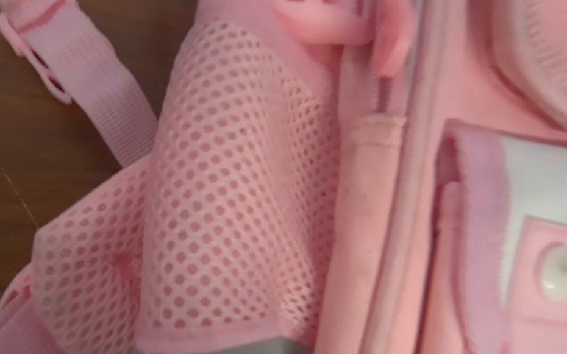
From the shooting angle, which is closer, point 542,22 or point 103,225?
point 103,225

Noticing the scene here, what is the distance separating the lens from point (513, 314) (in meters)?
0.115

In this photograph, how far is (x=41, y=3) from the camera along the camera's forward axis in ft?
0.425

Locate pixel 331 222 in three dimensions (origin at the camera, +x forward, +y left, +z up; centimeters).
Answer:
(10.9, -1.1, -1.1)

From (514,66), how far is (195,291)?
99mm

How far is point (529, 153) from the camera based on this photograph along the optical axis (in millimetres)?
123

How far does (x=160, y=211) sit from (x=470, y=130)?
80mm

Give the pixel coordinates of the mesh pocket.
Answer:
(230,191)

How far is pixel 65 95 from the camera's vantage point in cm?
13.1

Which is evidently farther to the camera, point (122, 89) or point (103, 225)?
point (122, 89)

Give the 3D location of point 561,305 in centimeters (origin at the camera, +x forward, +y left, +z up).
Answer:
(12.0, -6.8, -3.1)

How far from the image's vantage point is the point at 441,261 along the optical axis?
0.355 feet

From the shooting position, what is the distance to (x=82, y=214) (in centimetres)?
9.1

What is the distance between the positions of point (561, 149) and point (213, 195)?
0.315 feet

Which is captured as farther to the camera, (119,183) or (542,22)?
(542,22)

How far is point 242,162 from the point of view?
8.9 cm

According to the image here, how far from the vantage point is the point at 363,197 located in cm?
10.2

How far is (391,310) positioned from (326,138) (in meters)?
0.042
